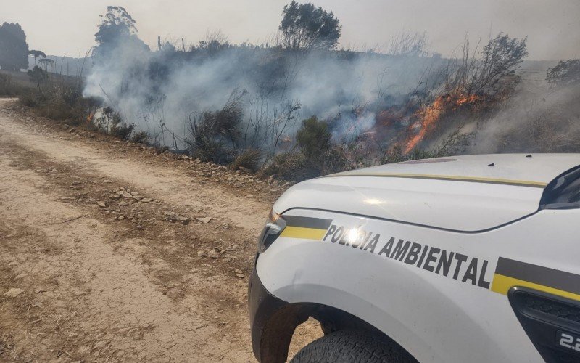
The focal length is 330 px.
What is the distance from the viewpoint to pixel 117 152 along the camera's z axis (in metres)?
7.86

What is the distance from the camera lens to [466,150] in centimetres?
782

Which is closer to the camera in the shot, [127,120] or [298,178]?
[298,178]

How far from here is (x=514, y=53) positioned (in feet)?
29.5

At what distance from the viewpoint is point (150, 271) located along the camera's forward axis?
10.1 feet

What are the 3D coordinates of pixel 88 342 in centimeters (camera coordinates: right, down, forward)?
(-135, 108, 222)

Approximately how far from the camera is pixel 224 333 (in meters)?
2.39

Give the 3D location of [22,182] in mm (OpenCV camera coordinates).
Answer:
(-4168, 17, 5156)

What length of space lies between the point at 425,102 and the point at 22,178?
9.92 metres

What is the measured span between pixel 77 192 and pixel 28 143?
14.9 ft

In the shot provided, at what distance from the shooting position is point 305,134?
23.2 ft

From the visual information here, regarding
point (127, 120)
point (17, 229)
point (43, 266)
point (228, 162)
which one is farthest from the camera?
point (127, 120)

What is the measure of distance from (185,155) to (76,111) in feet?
21.0

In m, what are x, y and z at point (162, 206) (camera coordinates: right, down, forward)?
(-1.80, 0.35, 4.64)

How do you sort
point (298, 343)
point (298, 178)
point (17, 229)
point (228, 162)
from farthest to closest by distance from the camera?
point (228, 162) > point (298, 178) > point (17, 229) > point (298, 343)

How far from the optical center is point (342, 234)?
120 cm

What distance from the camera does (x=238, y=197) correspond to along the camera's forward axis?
5301mm

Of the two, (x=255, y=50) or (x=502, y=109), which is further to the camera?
(x=255, y=50)

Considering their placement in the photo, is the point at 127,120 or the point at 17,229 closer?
the point at 17,229

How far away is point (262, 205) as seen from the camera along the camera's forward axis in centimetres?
499

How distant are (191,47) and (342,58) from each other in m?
7.79

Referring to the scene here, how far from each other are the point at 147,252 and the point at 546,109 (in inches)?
347

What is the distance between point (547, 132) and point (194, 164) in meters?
7.59
